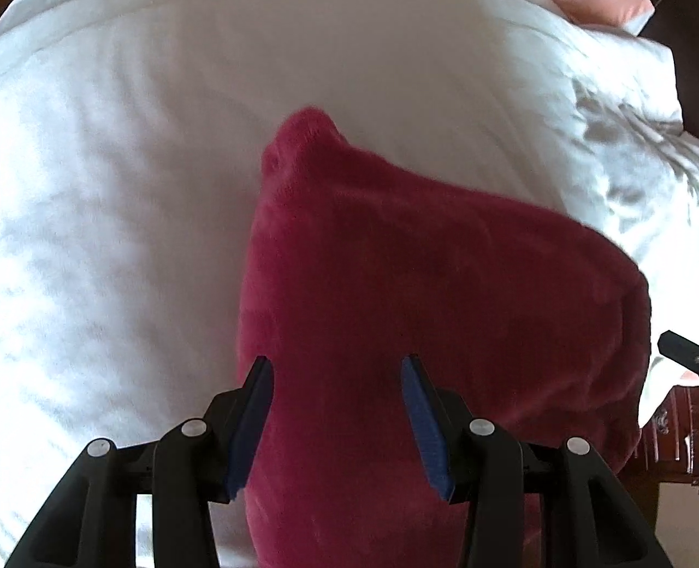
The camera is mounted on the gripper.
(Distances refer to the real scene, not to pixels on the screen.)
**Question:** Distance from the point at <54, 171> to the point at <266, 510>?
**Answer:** Roughly 28.4 centimeters.

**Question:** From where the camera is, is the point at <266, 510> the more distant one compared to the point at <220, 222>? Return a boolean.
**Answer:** False

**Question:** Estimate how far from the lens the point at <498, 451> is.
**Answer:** Depth: 6.9 centimeters.

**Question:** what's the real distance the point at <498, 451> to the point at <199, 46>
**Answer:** I get 33.8 centimeters.

